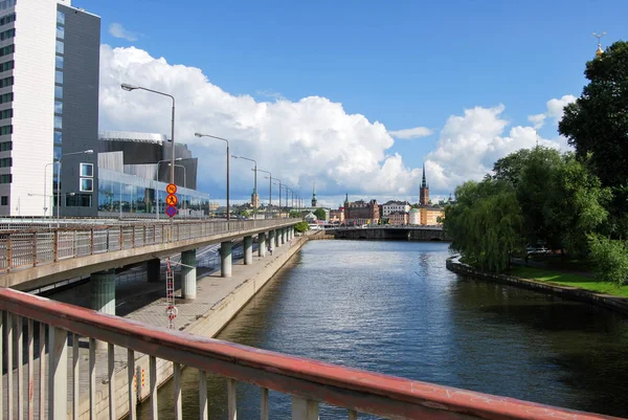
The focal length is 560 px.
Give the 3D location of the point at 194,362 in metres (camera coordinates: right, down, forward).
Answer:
(-0.64, 0.82, 2.99)

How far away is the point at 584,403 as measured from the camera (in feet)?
65.9

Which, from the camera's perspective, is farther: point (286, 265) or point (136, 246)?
point (286, 265)

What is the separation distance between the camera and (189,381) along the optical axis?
64.9ft

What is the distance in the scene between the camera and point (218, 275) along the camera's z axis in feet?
168

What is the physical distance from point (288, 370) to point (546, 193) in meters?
57.4

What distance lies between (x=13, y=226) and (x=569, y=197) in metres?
46.3

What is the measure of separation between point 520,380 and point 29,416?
2201cm

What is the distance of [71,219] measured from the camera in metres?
56.9

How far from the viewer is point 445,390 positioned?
2410 millimetres

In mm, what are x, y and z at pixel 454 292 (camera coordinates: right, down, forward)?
(12280, 7213, 48469)

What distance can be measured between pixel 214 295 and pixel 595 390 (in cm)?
2413

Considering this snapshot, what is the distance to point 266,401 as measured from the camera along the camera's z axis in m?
2.84

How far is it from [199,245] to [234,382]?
1347 inches

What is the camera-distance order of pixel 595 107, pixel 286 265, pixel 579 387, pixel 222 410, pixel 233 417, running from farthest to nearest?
pixel 286 265
pixel 595 107
pixel 579 387
pixel 222 410
pixel 233 417

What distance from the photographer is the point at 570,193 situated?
165 feet

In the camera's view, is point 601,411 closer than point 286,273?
Yes

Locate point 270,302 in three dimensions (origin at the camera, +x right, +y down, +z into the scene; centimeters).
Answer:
(-336, 712, 4294)

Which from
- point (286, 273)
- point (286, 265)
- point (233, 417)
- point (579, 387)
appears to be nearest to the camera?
point (233, 417)

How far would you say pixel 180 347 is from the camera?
3.03 metres

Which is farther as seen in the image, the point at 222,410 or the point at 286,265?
the point at 286,265

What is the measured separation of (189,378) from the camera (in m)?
20.2

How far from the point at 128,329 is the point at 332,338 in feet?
88.9
